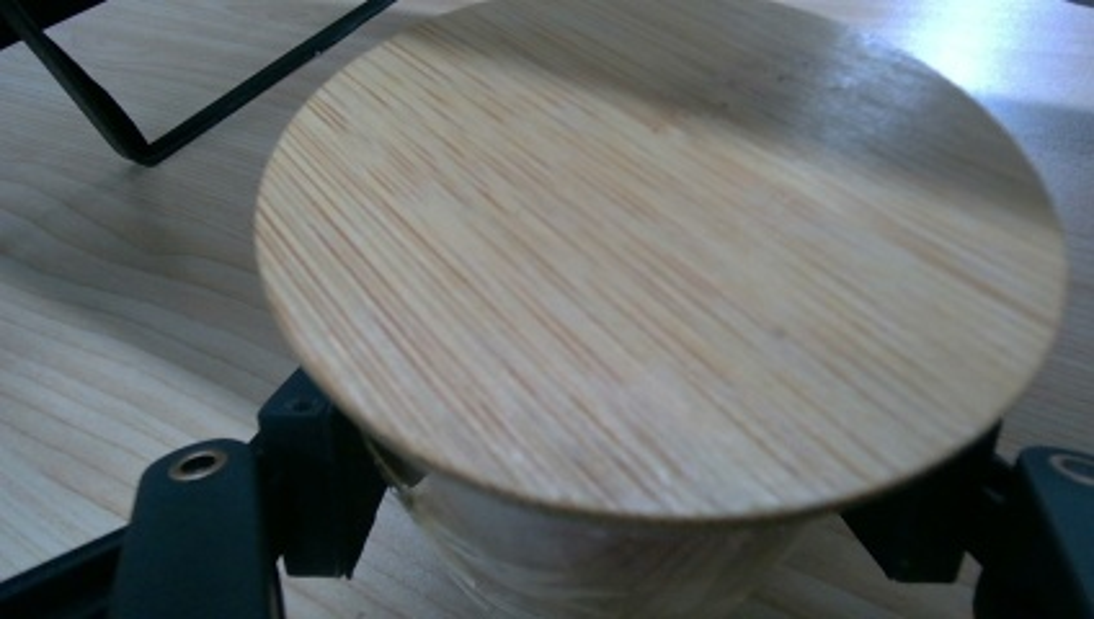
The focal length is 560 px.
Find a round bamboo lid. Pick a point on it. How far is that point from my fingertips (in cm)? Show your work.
Where the fingertips would meet: at (590, 342), depth ≈ 11.2 cm
Round bamboo lid: at (659, 246), depth ≈ 5.9 cm
Ahead = object depth - fingertip depth = 5.9 - 11.2 = -5.3 cm
Right of the fingertips ≈ 0.3 cm
Down from the fingertips ≈ -1.3 cm
Distance = sqrt(ahead^2 + right^2 + down^2) = sqrt((-5.3)^2 + 0.3^2 + (-1.3)^2) = 5.5 cm
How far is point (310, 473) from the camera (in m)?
0.072
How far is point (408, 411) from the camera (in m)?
0.050
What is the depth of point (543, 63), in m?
0.078
